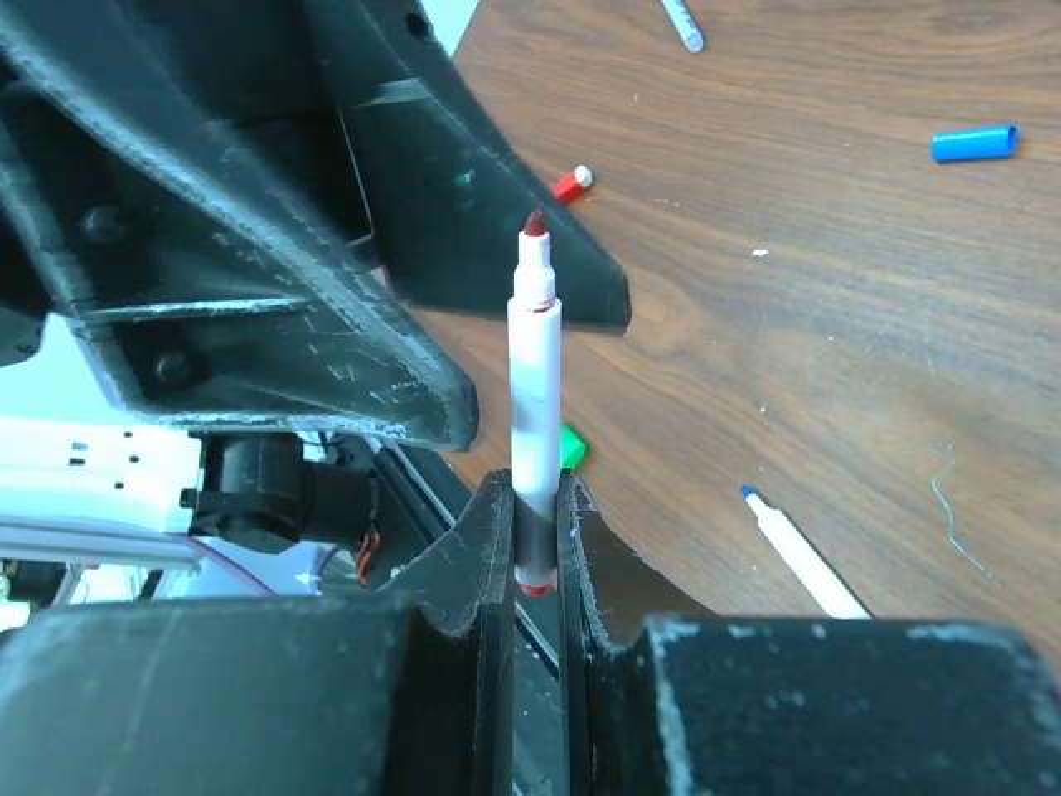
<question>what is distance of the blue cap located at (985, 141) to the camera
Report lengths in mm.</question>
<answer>Approx. 278 millimeters.</answer>
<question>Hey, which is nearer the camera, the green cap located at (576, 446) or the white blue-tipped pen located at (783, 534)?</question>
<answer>The white blue-tipped pen.</answer>
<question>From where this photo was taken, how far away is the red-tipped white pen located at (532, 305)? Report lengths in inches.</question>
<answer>Approx. 4.2 inches.</answer>
